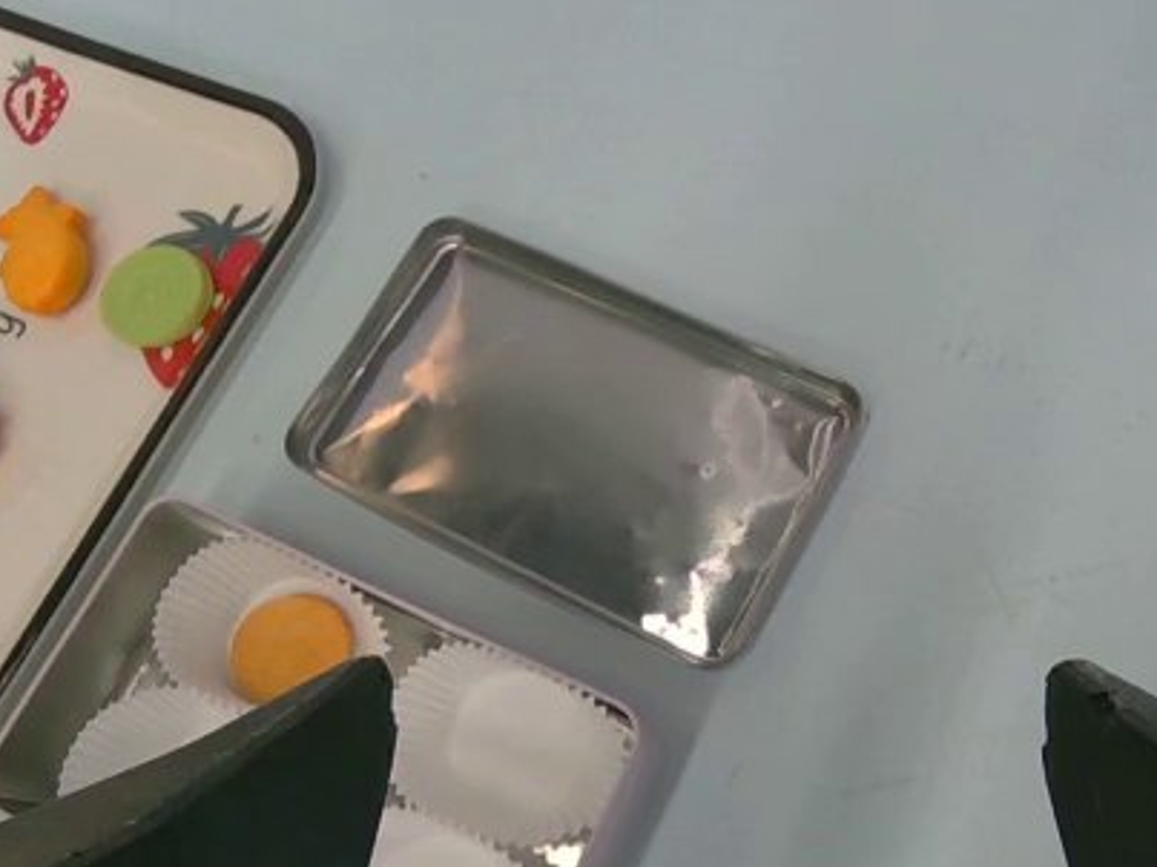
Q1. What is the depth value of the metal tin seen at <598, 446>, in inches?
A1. Estimated at 16.5 inches.

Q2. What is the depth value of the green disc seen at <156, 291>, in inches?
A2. Estimated at 17.6 inches.

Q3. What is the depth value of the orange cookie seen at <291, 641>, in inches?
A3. Estimated at 15.5 inches.

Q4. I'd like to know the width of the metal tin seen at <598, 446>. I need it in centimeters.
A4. Just about 11.8 centimeters.

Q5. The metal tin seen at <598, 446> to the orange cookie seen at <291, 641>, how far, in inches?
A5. My estimate is 5.1 inches.

